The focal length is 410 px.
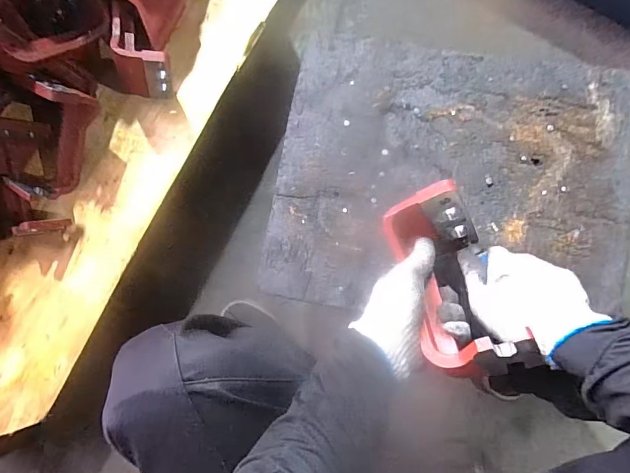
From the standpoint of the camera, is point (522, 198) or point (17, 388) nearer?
point (522, 198)

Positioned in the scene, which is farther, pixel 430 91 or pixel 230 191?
pixel 230 191

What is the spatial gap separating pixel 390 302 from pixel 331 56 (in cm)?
33.6

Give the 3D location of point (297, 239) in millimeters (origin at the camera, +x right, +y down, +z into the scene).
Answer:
(-22, 5, 501)

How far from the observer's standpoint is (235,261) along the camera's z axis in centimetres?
77.3

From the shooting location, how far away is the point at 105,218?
0.635 m

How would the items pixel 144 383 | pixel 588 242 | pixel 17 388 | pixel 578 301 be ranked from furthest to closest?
pixel 17 388
pixel 588 242
pixel 578 301
pixel 144 383

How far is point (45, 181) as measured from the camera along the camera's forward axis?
0.666 m

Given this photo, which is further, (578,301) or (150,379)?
(578,301)

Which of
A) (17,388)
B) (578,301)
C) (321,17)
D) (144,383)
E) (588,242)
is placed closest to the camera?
(144,383)

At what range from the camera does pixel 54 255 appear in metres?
0.635

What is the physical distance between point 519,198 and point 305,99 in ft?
0.948

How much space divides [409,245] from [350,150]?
0.525 ft

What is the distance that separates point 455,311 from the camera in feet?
1.270

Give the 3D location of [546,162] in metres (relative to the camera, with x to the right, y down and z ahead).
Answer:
(0.279, -0.088, 0.509)

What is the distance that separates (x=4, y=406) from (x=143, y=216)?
1.198 ft

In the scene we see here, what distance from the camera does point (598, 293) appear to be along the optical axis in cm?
47.7

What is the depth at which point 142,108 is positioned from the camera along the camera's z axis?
0.659m

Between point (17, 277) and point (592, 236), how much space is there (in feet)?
2.683

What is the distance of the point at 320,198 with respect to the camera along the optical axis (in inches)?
20.05

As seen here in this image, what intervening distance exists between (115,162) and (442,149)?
498 millimetres

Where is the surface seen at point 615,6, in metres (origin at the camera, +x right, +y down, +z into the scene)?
(0.532, -0.408, 0.765)

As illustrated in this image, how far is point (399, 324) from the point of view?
0.359 meters
